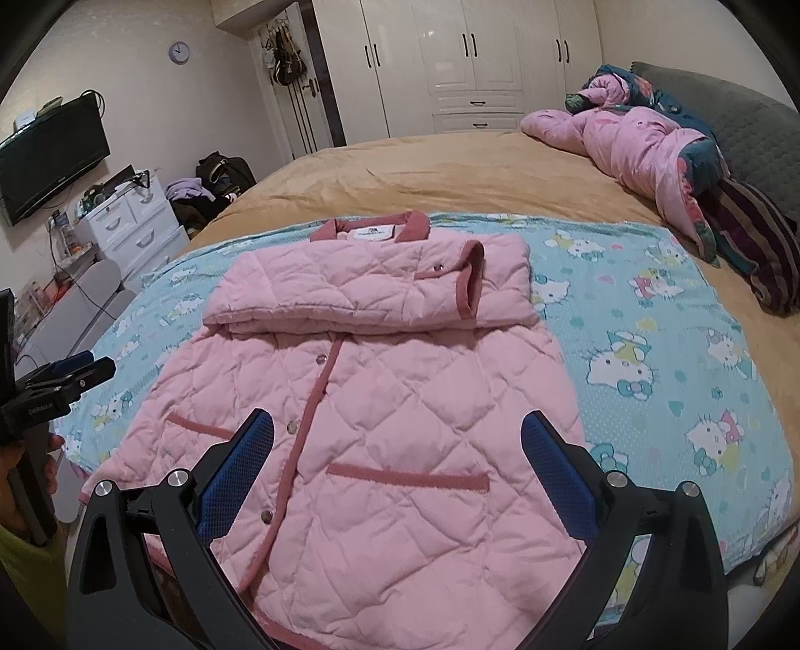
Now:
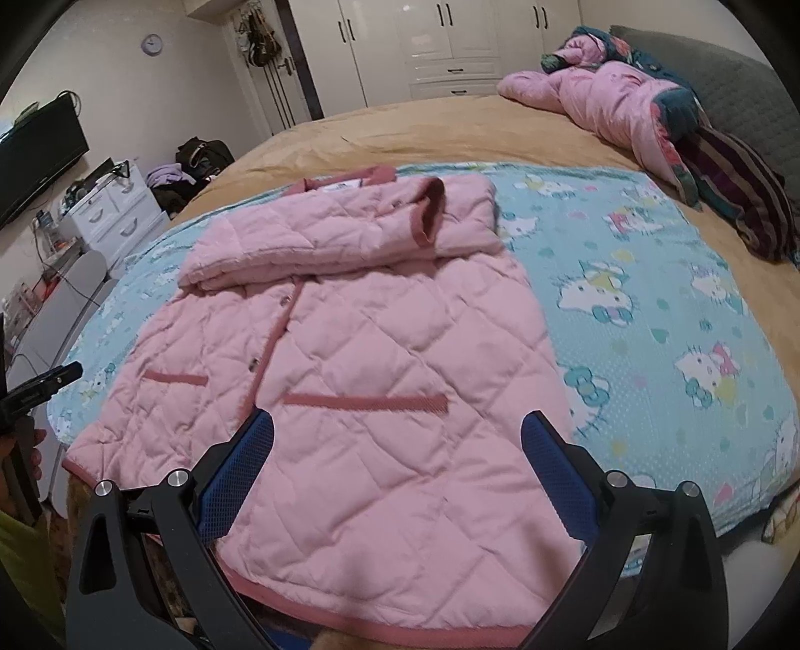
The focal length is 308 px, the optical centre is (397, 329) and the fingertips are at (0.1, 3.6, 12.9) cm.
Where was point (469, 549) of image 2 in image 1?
[507, 610]
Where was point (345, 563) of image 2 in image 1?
[394, 620]
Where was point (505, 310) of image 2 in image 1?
[543, 391]
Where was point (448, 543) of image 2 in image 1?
[488, 604]
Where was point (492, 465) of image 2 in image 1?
[528, 539]
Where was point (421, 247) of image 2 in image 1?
[463, 318]
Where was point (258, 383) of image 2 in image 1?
[300, 448]
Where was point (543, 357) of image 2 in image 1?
[576, 438]
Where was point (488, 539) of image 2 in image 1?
[524, 601]
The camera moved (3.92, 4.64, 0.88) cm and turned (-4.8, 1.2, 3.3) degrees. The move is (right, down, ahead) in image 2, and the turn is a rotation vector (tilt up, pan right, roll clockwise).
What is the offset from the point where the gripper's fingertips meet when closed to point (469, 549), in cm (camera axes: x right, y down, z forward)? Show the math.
Match in image 1: (507, 610)
Lens distortion: too large to triangulate
Estimated depth ≈ 13.4 cm
Right of the camera ≈ 4.0 cm
Down from the camera ≈ 12.2 cm
Offset = (right, down, depth) - fingertips = (4.0, 12.2, 13.4) - (0.1, 3.6, 12.9) = (3.9, 8.6, 0.5) cm
If I closed now, would that point be between the fingertips? no
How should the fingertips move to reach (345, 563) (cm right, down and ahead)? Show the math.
Match in image 1: (394, 620)
Lens distortion: too large to triangulate
Estimated depth ≈ 14.8 cm
Right of the camera ≈ -3.2 cm
Down from the camera ≈ 14.5 cm
Offset = (right, down, depth) - fingertips = (-3.2, 14.5, 14.8) - (0.1, 3.6, 12.9) = (-3.3, 10.9, 1.9) cm
If I closed now, would that point be between the fingertips? no
